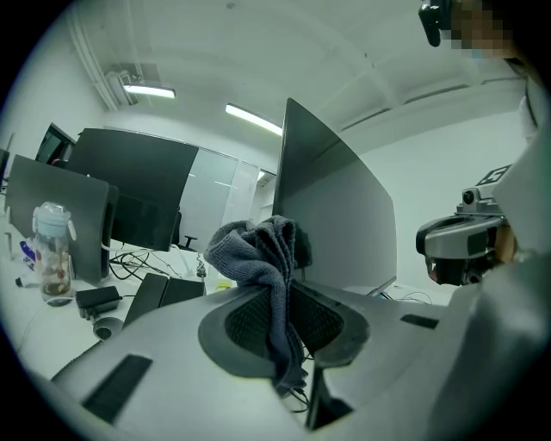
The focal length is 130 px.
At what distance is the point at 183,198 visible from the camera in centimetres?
205.4

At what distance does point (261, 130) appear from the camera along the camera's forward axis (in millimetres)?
2732

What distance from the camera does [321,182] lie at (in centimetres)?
17.8

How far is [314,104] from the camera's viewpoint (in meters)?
2.07

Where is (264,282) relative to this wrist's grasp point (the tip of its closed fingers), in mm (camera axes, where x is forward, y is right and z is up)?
(-26, -17, 8)

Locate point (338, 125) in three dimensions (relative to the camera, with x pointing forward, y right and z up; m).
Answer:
(2.430, 1.392, 2.128)

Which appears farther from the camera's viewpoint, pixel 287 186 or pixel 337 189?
pixel 337 189

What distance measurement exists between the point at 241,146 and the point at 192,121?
47.12 inches

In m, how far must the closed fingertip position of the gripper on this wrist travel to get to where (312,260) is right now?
0.05

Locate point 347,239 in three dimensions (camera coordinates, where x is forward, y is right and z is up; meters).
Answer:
(0.198, 0.115, -0.036)

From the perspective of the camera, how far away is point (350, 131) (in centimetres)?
224.4

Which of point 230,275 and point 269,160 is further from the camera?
point 269,160

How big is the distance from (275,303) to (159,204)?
16.72 inches

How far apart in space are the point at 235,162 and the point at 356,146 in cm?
246.8

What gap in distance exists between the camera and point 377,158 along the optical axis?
1.56 meters

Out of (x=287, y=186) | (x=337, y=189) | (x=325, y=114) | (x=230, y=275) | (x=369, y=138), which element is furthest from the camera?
(x=325, y=114)

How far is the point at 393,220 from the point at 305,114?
0.59m

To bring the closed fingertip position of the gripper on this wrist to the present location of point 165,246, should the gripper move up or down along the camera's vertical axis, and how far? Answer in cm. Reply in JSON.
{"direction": "down", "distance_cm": 3.0}

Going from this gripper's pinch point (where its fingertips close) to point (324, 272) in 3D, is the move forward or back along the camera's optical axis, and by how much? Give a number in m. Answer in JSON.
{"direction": "forward", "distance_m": 0.047}

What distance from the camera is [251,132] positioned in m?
2.63

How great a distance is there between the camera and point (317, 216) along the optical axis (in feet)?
0.53

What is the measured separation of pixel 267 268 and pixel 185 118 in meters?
3.36

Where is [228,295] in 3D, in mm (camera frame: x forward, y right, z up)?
(75, -32, -51)

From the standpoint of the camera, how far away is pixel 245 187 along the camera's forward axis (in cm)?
256.2

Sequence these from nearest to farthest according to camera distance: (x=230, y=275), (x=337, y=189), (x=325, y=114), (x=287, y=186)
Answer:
(x=230, y=275)
(x=287, y=186)
(x=337, y=189)
(x=325, y=114)

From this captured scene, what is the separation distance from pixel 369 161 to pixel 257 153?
2205 millimetres

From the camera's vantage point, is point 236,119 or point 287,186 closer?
point 287,186
